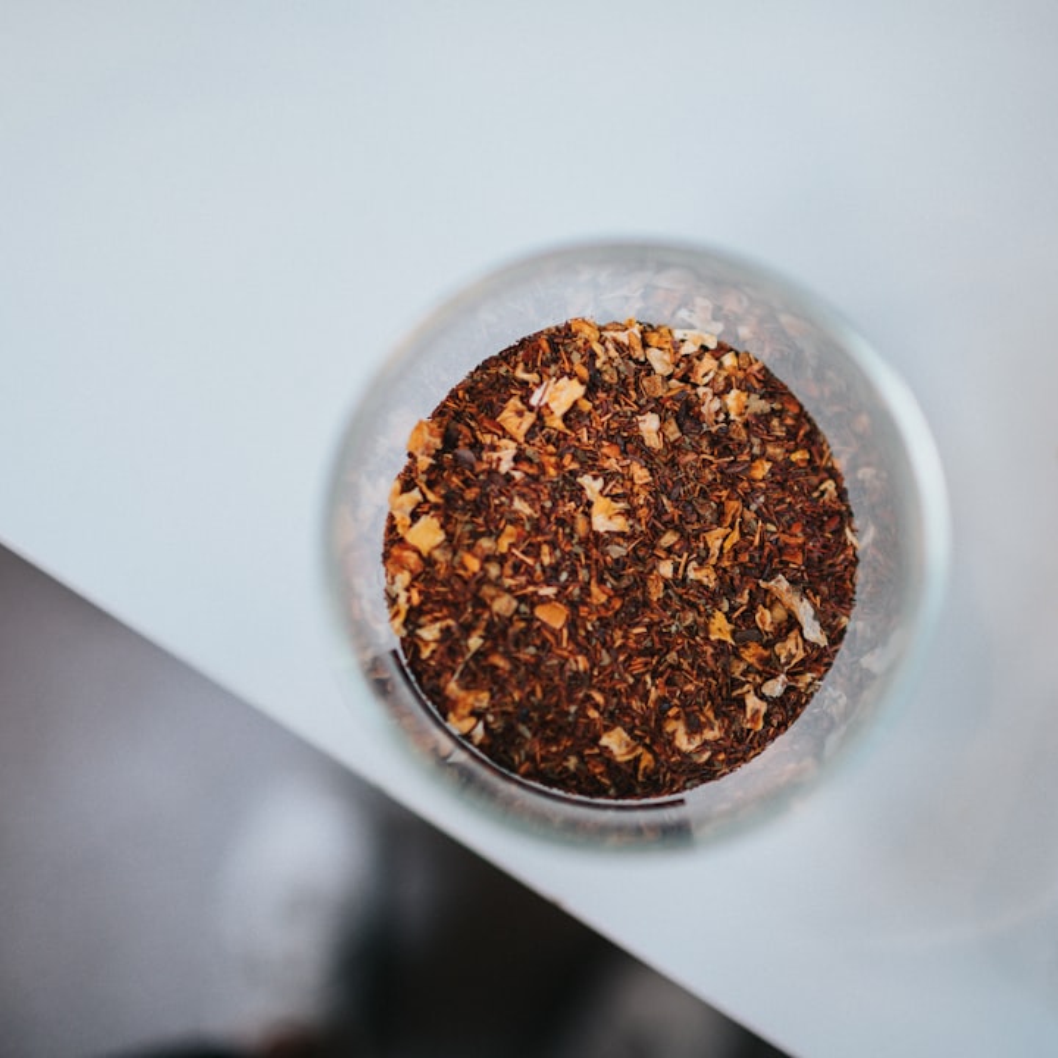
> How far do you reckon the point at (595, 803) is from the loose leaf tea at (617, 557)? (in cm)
3.9 cm
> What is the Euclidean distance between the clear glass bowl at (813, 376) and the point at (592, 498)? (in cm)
4.4 cm
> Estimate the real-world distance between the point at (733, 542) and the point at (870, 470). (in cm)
2.7 cm
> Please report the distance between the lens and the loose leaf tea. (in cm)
20.0 cm
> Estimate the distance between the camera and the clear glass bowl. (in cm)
20.9 cm
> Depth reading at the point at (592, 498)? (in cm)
19.9 cm
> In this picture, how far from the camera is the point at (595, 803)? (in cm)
19.9 cm
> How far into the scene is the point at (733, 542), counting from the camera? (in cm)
20.0 cm
